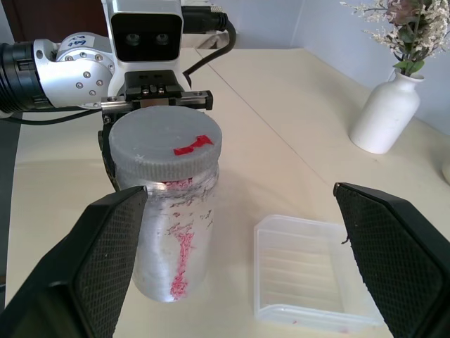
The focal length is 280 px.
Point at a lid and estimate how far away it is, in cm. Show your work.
Position in the image: (166, 144)
Endpoints: (110, 144), (221, 144)
Apparent size = 221 - 110 = 111 px
Real size ≈ 4.7 cm
Depth = focal length · real size / apparent size = 280 · 4.7 / 111 = 11.9 cm
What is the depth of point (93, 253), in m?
0.062
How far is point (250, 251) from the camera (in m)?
0.310
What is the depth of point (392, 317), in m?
0.070
